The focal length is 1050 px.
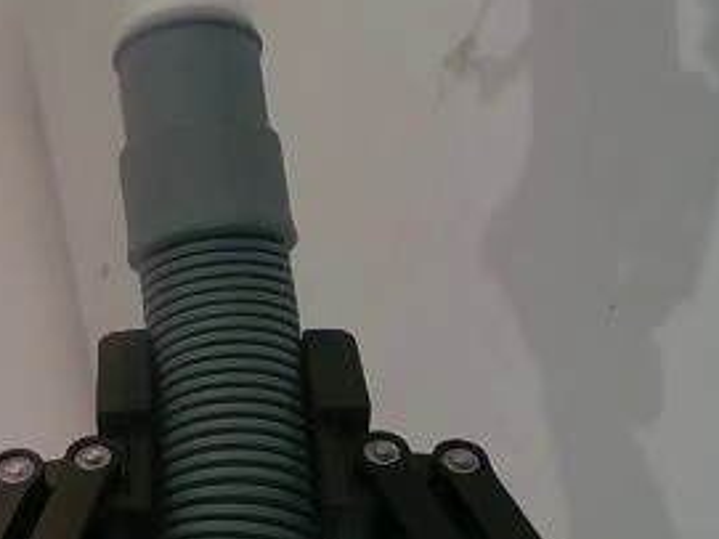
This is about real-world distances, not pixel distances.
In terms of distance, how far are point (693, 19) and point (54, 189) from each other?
0.513 meters

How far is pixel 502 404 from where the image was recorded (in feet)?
1.240

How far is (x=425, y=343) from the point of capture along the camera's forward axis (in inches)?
16.27

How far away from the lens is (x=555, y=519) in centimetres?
34.6

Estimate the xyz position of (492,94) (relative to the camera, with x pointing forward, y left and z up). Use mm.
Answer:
(438, -53, 72)

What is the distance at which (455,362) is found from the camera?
1.314ft

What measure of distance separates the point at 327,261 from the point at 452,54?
10.6 cm

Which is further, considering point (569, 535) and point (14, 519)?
point (569, 535)

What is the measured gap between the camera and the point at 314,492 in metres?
0.162

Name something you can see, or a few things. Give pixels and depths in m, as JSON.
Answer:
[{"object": "ribbed hose", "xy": [221, 296], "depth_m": 0.171}]

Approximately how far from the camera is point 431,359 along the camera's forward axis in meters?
0.408

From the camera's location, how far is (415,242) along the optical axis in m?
0.439

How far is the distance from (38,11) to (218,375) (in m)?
0.805

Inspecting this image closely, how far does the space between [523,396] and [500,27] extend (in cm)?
16.5

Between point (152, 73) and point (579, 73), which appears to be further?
point (579, 73)

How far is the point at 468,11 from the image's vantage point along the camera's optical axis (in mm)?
469

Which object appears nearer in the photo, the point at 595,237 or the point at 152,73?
the point at 152,73

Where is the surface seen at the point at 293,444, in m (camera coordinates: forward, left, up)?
(0.163, 0.011, -0.027)
